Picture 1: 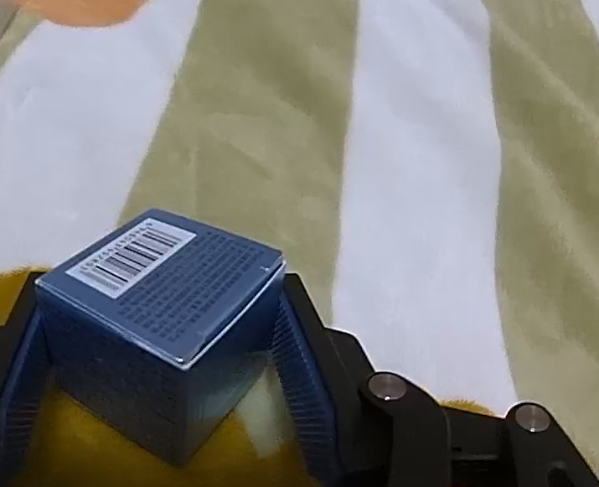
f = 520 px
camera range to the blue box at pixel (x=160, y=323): 0.09 m.
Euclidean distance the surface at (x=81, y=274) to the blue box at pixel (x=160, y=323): 0.02 m.
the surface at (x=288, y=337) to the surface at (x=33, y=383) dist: 0.05 m.
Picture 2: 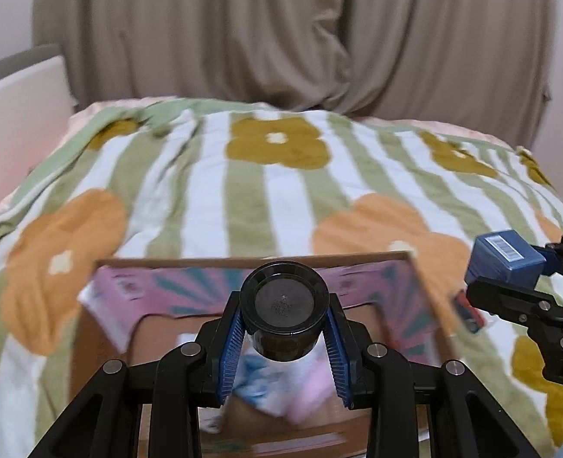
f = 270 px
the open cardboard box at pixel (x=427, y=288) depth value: 0.24 m.
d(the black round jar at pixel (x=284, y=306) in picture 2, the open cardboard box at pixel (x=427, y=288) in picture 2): 0.20 m.
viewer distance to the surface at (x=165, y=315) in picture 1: 0.09 m.
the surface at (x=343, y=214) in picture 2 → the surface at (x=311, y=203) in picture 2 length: 0.06 m.
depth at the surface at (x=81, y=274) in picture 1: 0.09 m.
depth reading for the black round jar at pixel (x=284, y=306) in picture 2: 0.10 m.
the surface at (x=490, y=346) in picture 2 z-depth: 0.28 m.
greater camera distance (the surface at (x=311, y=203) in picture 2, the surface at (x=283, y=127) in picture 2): The surface at (x=283, y=127) in picture 2.
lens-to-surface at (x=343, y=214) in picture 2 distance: 0.48 m.
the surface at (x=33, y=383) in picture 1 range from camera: 0.09 m.
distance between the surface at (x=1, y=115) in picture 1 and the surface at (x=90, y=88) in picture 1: 0.04 m.
